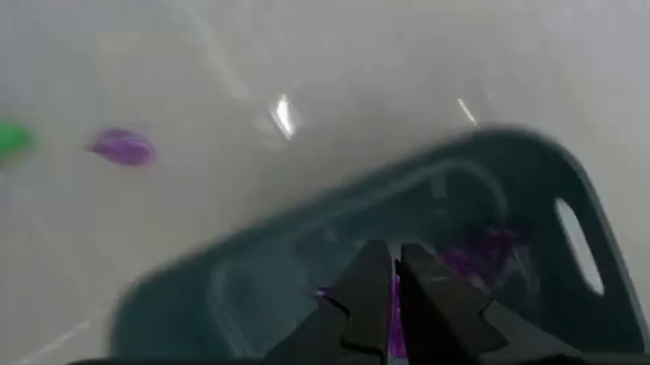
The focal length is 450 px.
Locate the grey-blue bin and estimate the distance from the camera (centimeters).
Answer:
(528, 207), 16.8 centimeters

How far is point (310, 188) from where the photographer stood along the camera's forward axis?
19.0 cm

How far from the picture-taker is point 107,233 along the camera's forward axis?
7.96 inches

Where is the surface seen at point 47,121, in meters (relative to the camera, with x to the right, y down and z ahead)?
(-0.116, -0.026, 0.199)

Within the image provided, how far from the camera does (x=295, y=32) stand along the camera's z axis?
183 mm

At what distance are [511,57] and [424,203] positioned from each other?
6.8 cm

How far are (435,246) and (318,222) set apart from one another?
49 millimetres

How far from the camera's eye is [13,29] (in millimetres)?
195

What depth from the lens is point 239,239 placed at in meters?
0.19

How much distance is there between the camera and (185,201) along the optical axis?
0.646 ft

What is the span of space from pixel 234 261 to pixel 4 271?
104 millimetres

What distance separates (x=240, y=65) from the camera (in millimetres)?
187

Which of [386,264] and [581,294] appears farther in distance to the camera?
[581,294]

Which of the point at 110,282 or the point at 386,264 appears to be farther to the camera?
the point at 110,282

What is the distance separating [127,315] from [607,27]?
20.2 cm

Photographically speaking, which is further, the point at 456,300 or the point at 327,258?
the point at 327,258

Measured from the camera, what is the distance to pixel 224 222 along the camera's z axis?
19.6 cm

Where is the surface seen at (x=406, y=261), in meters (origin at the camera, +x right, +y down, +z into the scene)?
(0.017, 0.016, 0.093)
